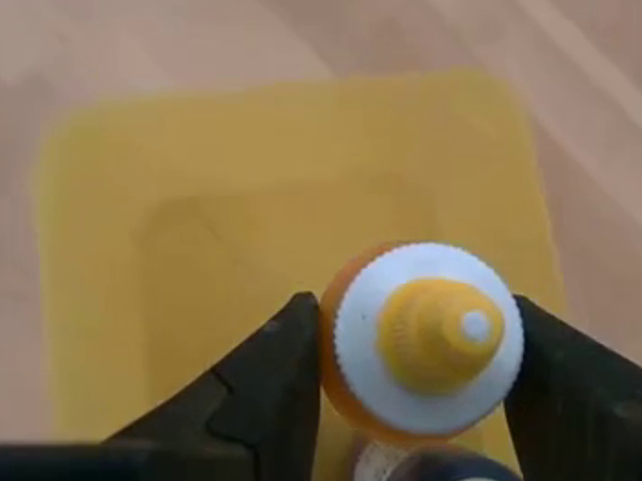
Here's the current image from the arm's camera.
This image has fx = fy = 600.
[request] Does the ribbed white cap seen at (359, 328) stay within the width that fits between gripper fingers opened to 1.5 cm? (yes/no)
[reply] No
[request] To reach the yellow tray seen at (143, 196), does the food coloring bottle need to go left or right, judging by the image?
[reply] left
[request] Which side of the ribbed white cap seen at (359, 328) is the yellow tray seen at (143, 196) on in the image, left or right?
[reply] left
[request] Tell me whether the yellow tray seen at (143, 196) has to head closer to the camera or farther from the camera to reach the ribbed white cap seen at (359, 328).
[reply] closer
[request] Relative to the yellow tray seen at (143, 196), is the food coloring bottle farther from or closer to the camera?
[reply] closer
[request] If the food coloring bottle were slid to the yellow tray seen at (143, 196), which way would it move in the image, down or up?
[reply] up
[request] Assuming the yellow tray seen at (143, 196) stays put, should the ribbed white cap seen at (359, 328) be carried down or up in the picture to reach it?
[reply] up
